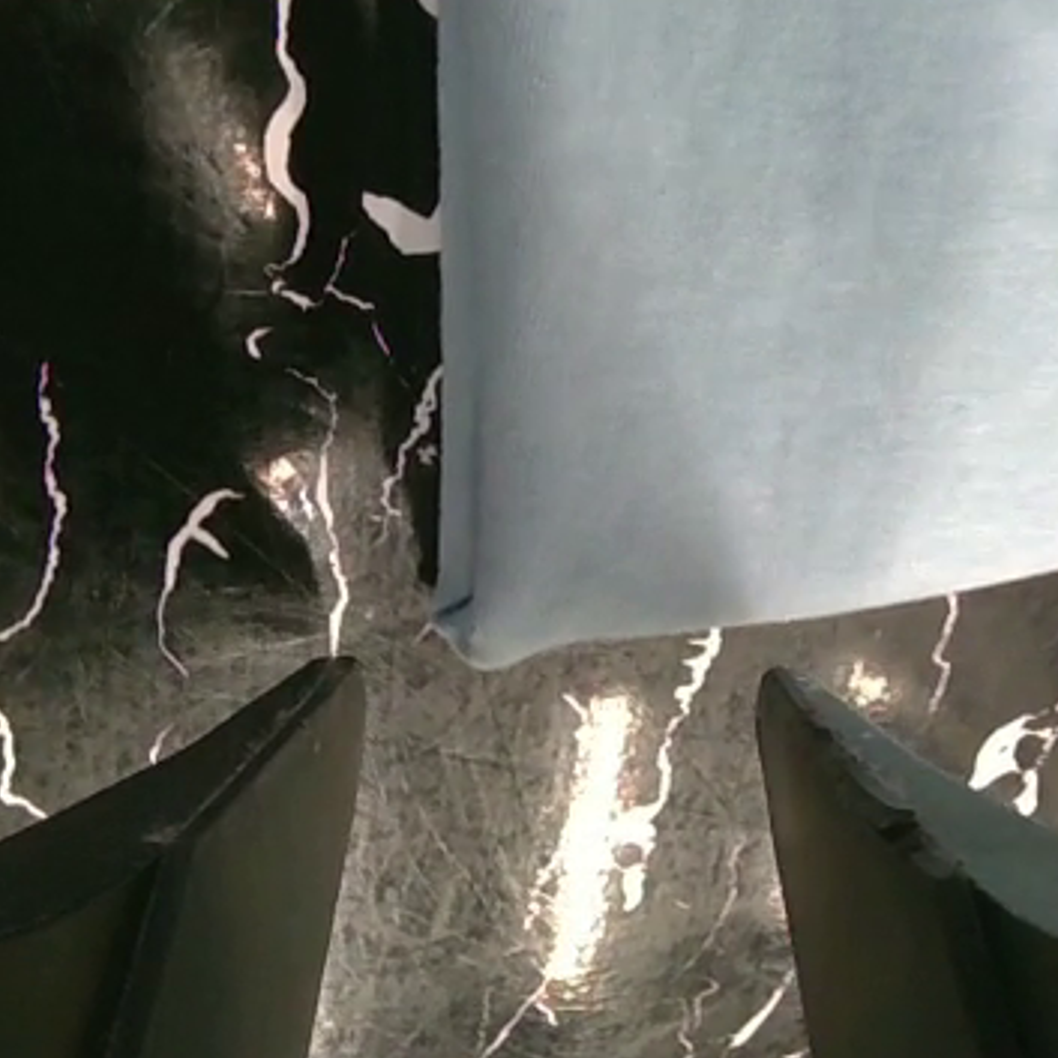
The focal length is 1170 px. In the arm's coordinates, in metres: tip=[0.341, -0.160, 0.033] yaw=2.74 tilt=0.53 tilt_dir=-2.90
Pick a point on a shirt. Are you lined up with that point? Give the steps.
Shirt: pixel (900, 205)
Where the gripper would land: (530, 652)
Gap right in the image ≈ 0.043 m
Gap up in the image ≈ 0.057 m
Image right, in the arm's axes = (cos(yaw), sin(yaw)) = (cos(2.74), sin(2.74)) = (-0.920, 0.391)
Image up, in the arm's axes = (-sin(yaw), cos(yaw)) = (-0.391, -0.920)
Move = gap right × image right + gap up × image up = 0.043 × (-0.920, 0.391) + 0.057 × (-0.391, -0.920) = (-0.062, -0.036) m
New position = tip + move = (0.341, -0.160) + (-0.062, -0.036) = (0.279, -0.196) m
Distance to move = √((-0.062)² + (-0.036)²) = 0.072 m
Lined up (within 0.02 m)? 0.072 ≥ 0.02, so no
